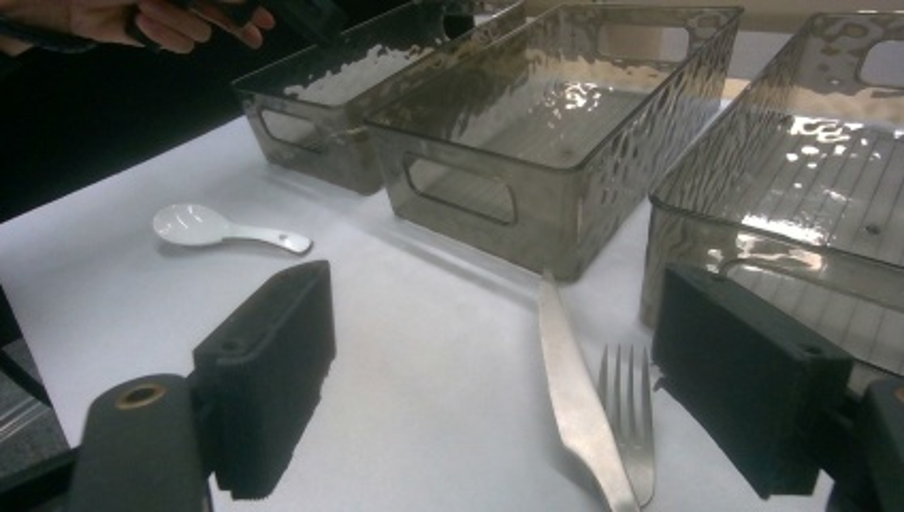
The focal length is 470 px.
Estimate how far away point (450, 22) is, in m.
0.54
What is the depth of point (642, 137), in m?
0.27
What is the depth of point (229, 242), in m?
0.35
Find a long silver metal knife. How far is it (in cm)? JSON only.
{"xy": [585, 432], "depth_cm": 18.6}
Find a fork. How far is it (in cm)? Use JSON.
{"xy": [623, 389], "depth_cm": 21.2}
